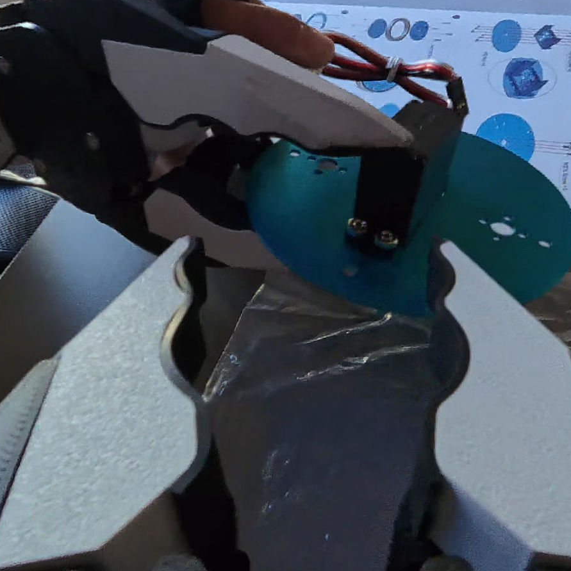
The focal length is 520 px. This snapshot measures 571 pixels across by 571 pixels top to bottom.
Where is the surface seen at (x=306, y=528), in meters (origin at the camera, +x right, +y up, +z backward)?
(0.008, -0.086, -0.180)

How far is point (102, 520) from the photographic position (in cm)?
6.7

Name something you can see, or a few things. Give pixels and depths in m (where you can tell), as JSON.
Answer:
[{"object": "servo", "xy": [393, 192], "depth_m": 0.156}, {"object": "clear plastic bag", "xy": [373, 345]}]

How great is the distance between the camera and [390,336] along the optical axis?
0.220 metres

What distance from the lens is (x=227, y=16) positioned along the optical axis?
0.173 meters

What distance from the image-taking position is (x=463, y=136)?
8.62 inches

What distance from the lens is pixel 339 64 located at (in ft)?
0.667

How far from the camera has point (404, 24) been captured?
1.184 feet

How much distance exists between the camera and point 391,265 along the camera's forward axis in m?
0.161

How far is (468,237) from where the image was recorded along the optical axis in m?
0.173
